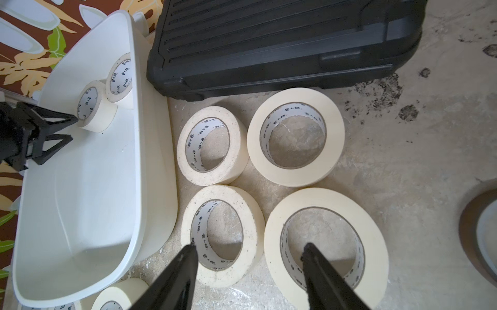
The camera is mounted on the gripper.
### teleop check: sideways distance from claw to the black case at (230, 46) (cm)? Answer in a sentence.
With respect to the gripper tips, the lateral displacement of the black case at (230, 46) is 2.4 centimeters to the left.

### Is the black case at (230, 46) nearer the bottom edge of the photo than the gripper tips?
No.

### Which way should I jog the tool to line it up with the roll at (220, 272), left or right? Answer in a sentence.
To bring the tool in line with the roll at (220, 272), nudge it left.

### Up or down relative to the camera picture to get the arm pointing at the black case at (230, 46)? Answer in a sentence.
To aim directly at the black case at (230, 46), the end effector must shift, in its own camera frame, up.

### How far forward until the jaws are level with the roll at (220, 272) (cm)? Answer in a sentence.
Counting only the direction the gripper points, the roll at (220, 272) is ahead of the jaw tips by 6.9 centimeters.

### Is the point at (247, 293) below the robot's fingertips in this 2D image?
Yes.

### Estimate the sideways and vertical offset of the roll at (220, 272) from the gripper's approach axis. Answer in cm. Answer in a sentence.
The in-plane displacement from the gripper axis to the roll at (220, 272) amounts to 3.4 centimeters to the left and 13.0 centimeters down.

